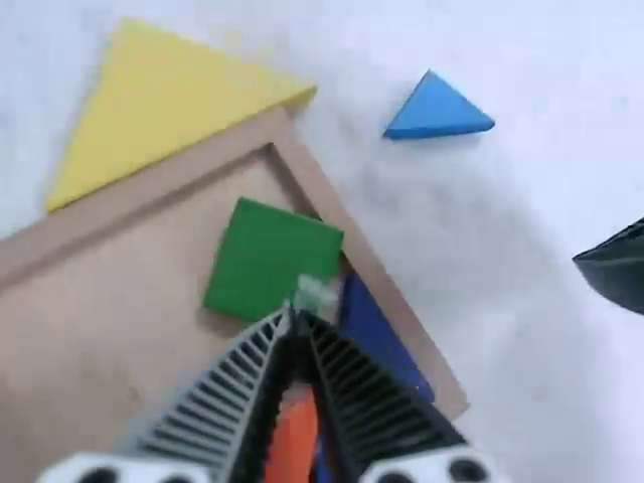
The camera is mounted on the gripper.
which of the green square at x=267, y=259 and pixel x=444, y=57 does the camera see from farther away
Pixel x=444, y=57
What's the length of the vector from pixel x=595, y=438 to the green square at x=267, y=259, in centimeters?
13.6 centimeters
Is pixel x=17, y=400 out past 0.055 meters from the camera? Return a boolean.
True
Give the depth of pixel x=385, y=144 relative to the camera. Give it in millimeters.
174 millimeters
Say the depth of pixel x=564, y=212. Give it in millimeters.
185 millimeters
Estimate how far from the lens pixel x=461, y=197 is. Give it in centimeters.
17.6 centimeters
